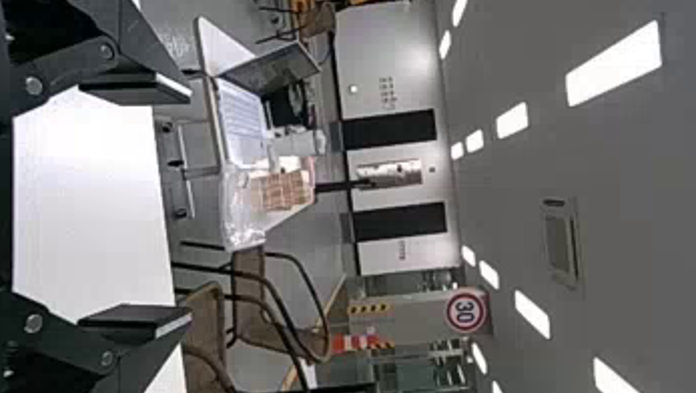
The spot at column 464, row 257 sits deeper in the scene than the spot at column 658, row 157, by 6.6m.
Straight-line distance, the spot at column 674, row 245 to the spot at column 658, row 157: 0.5m.
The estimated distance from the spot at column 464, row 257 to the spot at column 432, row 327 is 1.9m.
